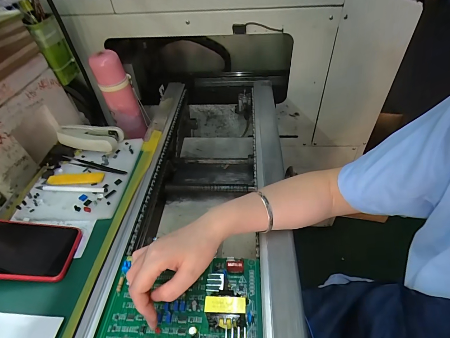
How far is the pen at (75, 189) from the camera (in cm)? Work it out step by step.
Edges: (36, 187), (107, 190)
Real span across the line of sight ≈ 11.6 cm
Apparent span = √((107 − 36)² + (190 − 187)²) = 71 px
Focal length ≈ 260 px
Distance = focal length × real span ÷ apparent span = 260 × 11.6 ÷ 71 = 42.5 cm
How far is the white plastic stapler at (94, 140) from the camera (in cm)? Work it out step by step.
Edges: (57, 136), (123, 139)
Real span across the line of sight ≈ 12.8 cm
Apparent span = √((123 − 57)² + (139 − 136)²) = 66 px
Distance = focal length × real span ÷ apparent span = 260 × 12.8 ÷ 66 = 50.4 cm
